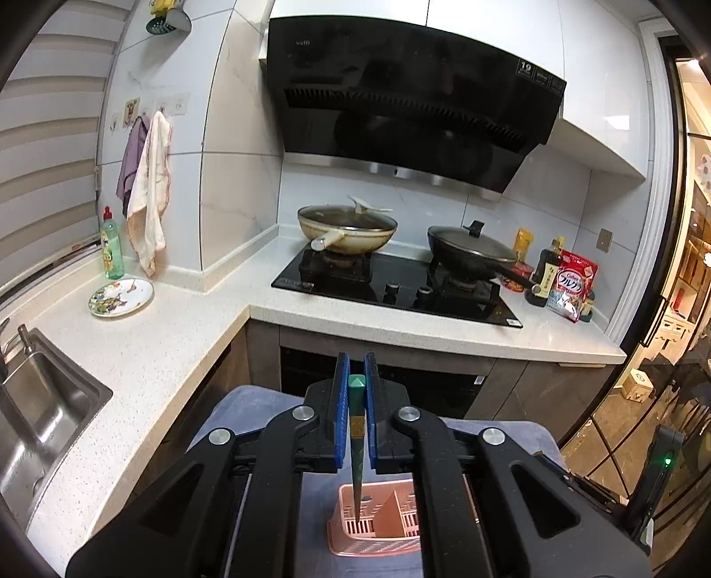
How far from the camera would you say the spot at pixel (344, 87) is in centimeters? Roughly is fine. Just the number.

63

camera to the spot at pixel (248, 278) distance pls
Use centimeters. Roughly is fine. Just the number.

75

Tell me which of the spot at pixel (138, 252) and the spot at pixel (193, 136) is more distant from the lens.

spot at pixel (138, 252)

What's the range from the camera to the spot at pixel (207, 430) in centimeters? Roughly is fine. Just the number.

36

